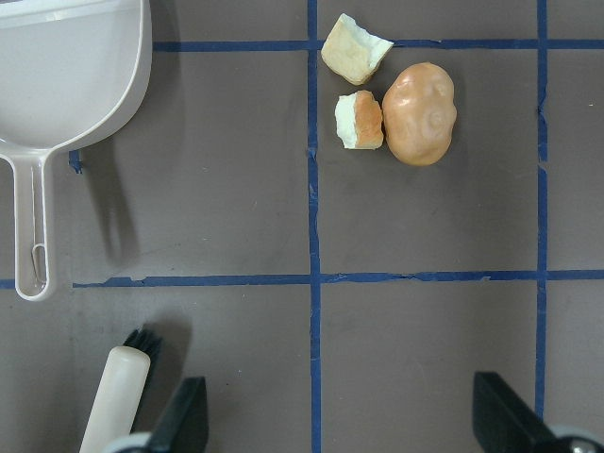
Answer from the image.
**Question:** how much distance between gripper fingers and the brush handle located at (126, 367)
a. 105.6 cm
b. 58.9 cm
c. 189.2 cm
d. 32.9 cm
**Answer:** d

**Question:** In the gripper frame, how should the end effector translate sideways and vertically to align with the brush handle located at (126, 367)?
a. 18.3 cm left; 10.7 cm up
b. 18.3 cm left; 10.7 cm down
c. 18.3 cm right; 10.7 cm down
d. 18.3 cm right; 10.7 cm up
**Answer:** b

